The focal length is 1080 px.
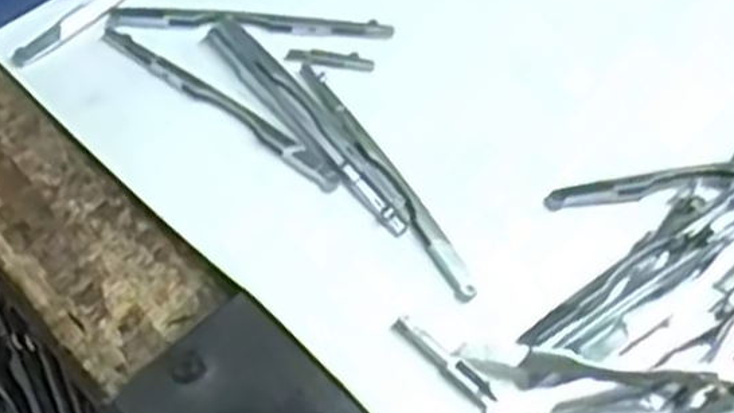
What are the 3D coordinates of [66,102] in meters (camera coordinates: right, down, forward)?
(-0.105, -0.036, 0.367)

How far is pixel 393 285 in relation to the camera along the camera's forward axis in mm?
345

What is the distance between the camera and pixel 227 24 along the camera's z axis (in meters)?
0.390

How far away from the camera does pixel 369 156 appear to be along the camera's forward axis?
0.367 meters

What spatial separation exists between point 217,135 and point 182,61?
3.5cm

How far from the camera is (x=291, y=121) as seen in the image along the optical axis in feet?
1.220

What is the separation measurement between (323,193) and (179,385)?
8.6 cm

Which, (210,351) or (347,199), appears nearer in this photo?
(210,351)

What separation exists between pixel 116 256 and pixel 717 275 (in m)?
0.190

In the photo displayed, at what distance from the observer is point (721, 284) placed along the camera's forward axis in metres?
0.347

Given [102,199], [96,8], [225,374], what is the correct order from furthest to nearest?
[96,8]
[102,199]
[225,374]

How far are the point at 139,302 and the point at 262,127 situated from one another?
76mm

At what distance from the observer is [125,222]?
1.152 ft

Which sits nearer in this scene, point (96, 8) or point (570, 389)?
point (570, 389)

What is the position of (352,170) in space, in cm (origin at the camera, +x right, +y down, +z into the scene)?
(-0.5, -1.2, 36.4)

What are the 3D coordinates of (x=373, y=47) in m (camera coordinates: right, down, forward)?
(0.002, -0.058, 0.395)

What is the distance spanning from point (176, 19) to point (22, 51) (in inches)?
2.26

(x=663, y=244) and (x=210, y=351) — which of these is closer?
(x=210, y=351)

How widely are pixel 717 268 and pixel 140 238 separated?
7.20 inches

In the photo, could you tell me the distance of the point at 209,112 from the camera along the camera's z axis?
37.3 cm

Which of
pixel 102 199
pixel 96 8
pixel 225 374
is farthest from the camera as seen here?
pixel 96 8

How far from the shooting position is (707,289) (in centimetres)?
34.7

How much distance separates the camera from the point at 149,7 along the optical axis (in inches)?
15.59
